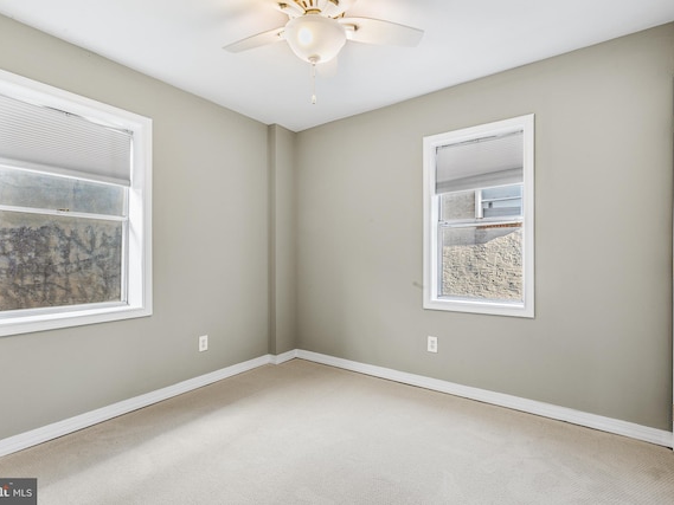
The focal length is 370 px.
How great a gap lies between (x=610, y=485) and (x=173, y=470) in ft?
7.39

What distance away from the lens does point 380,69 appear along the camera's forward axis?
274cm

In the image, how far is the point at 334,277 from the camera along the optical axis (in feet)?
12.5

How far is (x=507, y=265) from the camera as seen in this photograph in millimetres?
2982

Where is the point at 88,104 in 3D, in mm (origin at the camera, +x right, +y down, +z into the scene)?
(-1672, -994, 2490)

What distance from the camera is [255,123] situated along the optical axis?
376 centimetres

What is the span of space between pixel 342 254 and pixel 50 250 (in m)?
2.34

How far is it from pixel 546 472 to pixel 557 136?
2.10 m

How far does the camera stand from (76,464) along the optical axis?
2037mm

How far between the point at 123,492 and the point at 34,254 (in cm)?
157

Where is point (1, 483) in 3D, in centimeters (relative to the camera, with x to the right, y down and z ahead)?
(-170, 117, 187)

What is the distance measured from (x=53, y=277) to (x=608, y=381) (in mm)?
3708

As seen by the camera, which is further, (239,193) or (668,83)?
(239,193)

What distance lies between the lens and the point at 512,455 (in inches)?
84.7

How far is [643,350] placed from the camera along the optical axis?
2.32 meters

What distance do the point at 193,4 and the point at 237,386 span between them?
2.80m

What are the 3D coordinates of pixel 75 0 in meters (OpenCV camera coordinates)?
(-1.41, -1.36, 2.00)

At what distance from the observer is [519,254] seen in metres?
2.96

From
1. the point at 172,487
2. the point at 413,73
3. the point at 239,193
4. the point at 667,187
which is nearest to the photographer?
the point at 172,487

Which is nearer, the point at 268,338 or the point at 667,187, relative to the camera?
the point at 667,187

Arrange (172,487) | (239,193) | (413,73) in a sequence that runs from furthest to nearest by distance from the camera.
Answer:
1. (239,193)
2. (413,73)
3. (172,487)

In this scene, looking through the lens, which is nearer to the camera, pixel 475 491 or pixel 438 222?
pixel 475 491

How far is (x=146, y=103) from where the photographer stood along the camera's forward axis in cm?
284
